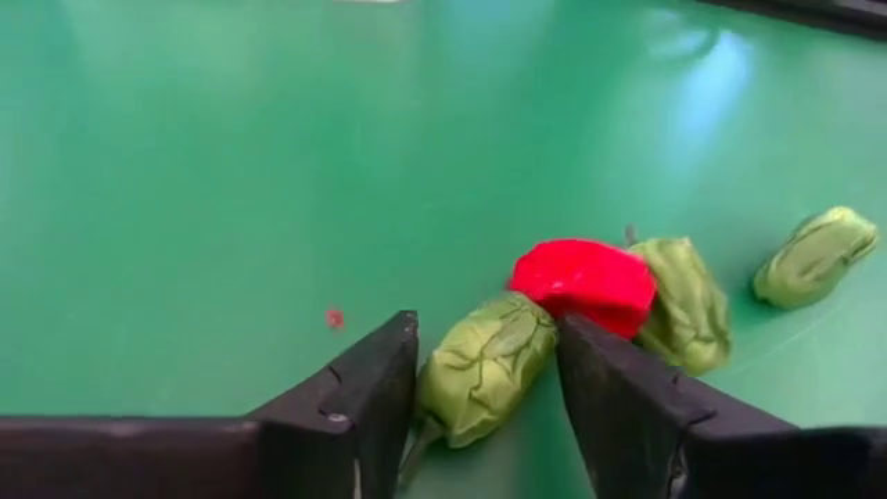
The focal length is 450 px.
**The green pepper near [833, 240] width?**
The green pepper near [833, 240]: about 1.9 centimetres.

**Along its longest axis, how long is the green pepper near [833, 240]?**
Maybe 3.7 centimetres.

